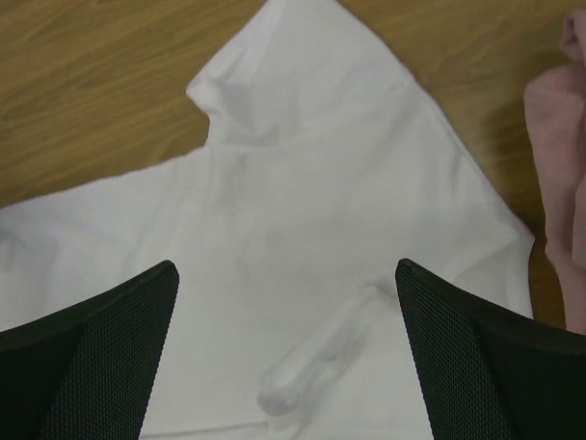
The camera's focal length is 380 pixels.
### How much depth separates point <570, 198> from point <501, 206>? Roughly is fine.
7 cm.

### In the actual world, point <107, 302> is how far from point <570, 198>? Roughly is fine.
23 cm.

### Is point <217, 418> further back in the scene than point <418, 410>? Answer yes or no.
Yes.

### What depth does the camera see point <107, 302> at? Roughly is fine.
10 cm.

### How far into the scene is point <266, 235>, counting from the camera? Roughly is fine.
33 cm.

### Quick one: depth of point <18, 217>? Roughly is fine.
43 cm.

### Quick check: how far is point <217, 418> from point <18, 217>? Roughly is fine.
31 cm.

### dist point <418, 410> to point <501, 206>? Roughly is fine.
17 cm.

